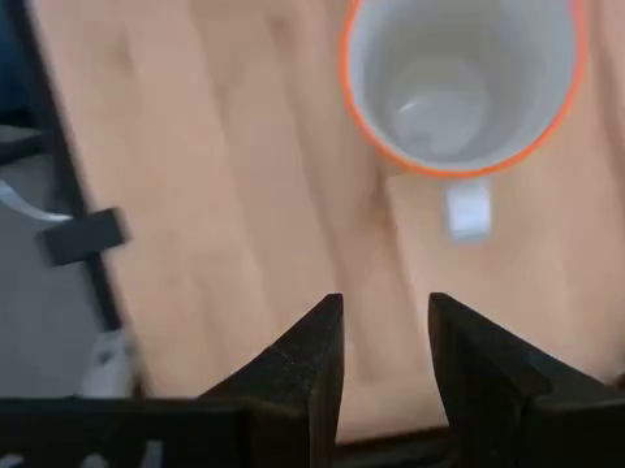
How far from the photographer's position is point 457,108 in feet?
0.80

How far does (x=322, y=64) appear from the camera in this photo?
25.8cm

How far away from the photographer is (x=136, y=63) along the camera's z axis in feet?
0.93

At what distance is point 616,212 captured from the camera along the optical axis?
9.17 inches

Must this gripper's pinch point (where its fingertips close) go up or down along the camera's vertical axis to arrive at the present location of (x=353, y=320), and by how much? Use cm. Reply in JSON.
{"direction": "down", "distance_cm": 3.8}

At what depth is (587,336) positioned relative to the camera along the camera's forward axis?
0.804 ft

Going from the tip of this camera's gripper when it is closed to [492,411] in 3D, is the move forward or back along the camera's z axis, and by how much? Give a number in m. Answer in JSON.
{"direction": "back", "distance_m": 0.041}

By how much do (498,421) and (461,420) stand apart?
0.67 inches

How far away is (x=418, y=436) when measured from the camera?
27.5 centimetres

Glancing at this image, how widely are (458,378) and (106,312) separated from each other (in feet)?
0.94

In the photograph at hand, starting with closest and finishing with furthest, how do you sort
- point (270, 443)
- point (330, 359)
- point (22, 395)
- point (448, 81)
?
point (270, 443) < point (330, 359) < point (448, 81) < point (22, 395)

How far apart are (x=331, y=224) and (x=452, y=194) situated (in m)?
0.12

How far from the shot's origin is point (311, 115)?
10.37 inches

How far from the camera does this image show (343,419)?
28.4 cm

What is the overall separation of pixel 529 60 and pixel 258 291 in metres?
0.21

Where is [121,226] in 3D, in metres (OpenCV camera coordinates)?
(-0.129, -0.005, 0.299)

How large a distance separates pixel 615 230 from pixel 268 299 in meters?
0.22

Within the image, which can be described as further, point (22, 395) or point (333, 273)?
point (22, 395)

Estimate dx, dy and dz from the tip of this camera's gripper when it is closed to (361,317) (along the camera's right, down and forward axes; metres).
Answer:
(0.011, 0.036, 0.166)

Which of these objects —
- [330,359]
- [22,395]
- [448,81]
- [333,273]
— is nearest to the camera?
[330,359]

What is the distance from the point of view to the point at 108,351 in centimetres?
30.3

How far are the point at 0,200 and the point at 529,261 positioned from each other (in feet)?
4.77

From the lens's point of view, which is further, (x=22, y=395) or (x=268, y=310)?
(x=22, y=395)

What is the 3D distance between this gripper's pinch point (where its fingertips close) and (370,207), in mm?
160

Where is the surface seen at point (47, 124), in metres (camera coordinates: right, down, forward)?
(-0.178, -0.074, 0.300)

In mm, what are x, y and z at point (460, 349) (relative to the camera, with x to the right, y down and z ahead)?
(29, 23, 80)
